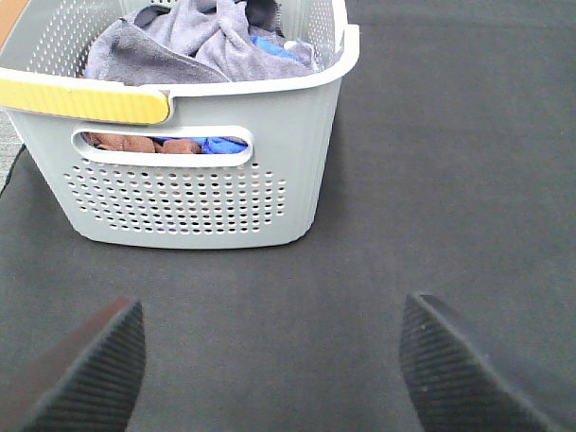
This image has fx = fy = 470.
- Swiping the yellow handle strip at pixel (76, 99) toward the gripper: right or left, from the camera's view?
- right
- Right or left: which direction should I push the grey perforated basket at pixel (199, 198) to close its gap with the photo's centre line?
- right
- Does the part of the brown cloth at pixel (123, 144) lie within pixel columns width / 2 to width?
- no
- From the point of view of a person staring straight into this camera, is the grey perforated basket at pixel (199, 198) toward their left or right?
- right
